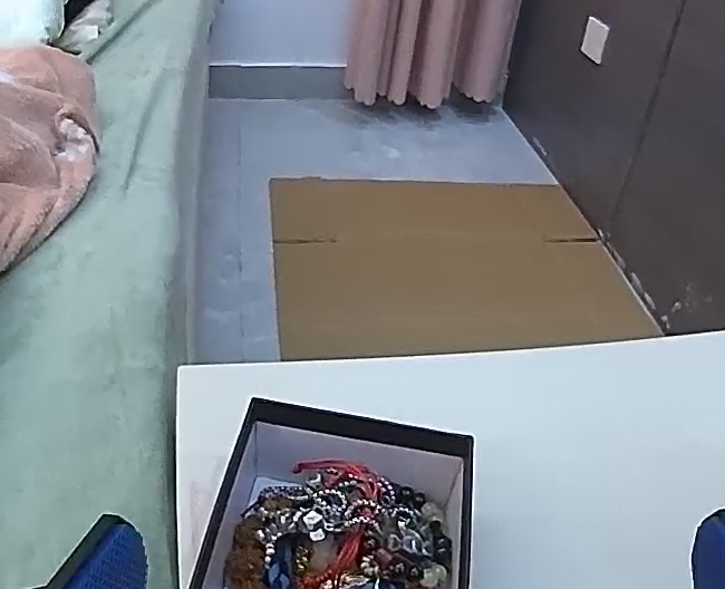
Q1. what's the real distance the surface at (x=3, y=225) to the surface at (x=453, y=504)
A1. 38.9 centimeters

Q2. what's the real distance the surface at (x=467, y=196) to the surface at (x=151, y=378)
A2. 119.7 centimeters

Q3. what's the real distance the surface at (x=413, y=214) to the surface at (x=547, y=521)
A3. 112.5 centimeters

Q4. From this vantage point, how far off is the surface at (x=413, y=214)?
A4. 143.0 centimeters

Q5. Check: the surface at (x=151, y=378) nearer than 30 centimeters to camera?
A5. No

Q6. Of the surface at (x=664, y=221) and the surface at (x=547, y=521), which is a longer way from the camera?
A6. The surface at (x=664, y=221)

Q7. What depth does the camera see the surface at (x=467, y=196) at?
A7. 151.7 centimeters

